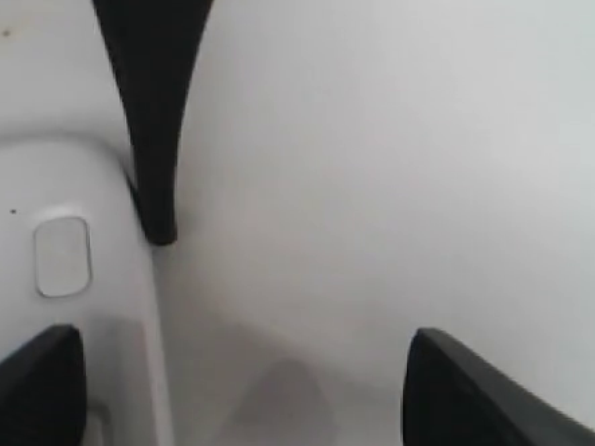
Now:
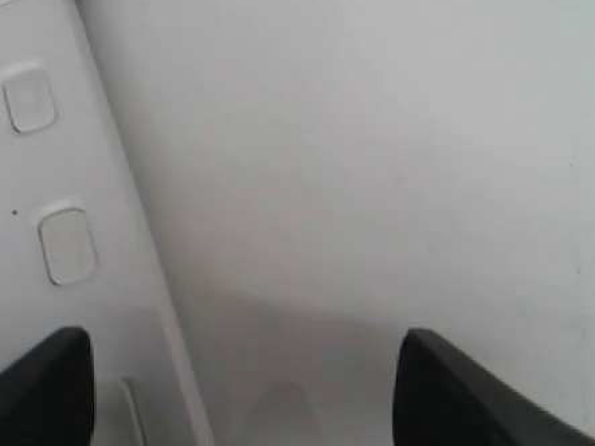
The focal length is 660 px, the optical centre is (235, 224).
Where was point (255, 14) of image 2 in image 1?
[374, 323]
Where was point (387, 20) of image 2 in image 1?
[544, 373]
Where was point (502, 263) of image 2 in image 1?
out of view
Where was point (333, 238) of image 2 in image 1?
out of view
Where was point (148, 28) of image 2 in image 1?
[236, 314]
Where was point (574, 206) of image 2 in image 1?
out of view
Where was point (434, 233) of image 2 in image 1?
out of view
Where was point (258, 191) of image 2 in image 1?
out of view
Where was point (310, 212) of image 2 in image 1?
out of view
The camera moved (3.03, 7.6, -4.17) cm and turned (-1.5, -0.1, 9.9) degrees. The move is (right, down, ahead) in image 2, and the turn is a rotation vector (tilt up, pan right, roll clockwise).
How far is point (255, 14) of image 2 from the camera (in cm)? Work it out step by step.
Same point in image 1: (374, 323)
Lens distortion: small
Without the rotation = (374, 323) rotated by (1.5, 0.1, -9.9) degrees = (388, 280)
Parallax in y = 280 − 14 = 266 px
Pixels from centre = 280 − 224 = 56 px
Depth = (focal length × move down − pixels from centre × move ahead) / parallax = (660 × 7.6 − 56 × (-4.17)) / 266 = (5016 − (-233.52)) / 266 = 5249.52 / 266 = 19.7 cm
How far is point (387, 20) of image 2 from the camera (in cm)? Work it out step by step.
Same point in image 1: (544, 373)
Lens distortion: small
Without the rotation = (544, 373) rotated by (1.5, 0.1, -9.9) degrees = (563, 300)
Parallax in y = 300 − 20 = 280 px
Pixels from centre = 300 − 224 = 76 px
Depth = (focal length × move down − pixels from centre × move ahead) / parallax = (660 × 7.6 − 76 × (-4.17)) / 280 = (5016 − (-316.92)) / 280 = 5332.92 / 280 = 19.0 cm
